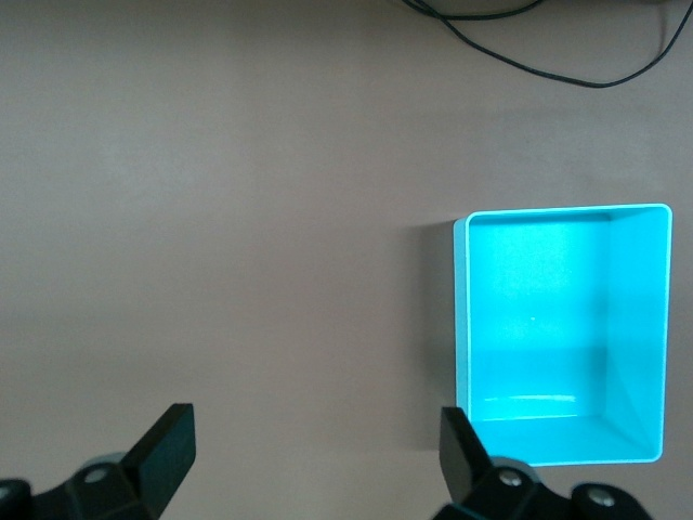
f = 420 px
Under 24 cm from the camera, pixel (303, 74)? No.
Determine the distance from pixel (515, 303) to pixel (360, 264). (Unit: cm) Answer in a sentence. It's about 23.2 cm.
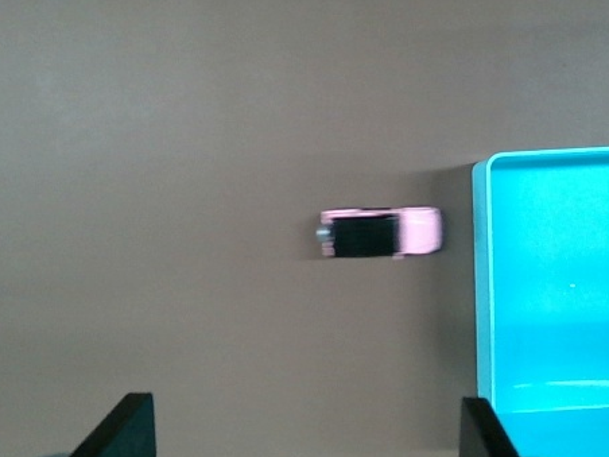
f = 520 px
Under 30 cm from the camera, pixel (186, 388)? No.
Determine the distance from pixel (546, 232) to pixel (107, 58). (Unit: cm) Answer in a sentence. It's about 53.3 cm.
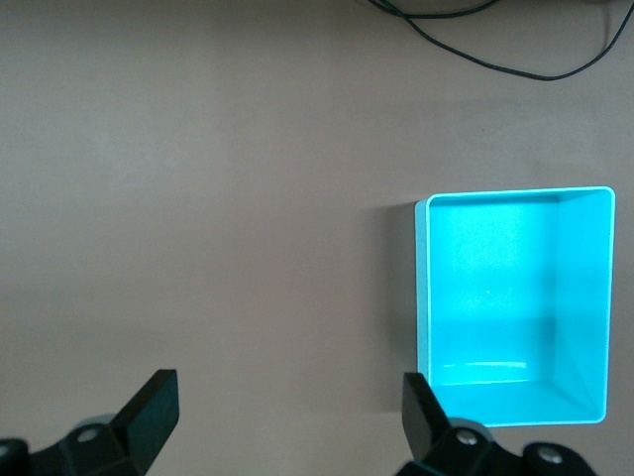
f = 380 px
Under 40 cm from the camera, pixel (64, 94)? No.
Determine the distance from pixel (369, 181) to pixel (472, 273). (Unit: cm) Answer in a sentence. It's about 21.7 cm.
